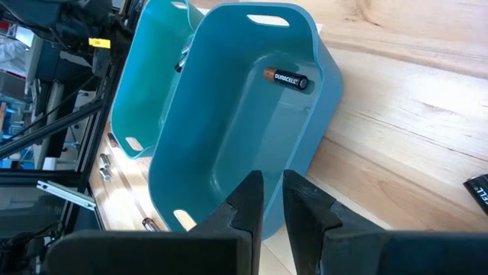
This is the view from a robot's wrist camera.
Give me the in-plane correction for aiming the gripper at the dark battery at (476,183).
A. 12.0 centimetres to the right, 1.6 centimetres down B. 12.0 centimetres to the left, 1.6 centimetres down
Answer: A. 12.0 centimetres to the right, 1.6 centimetres down
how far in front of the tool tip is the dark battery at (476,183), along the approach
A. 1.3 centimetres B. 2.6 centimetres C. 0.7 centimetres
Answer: B. 2.6 centimetres
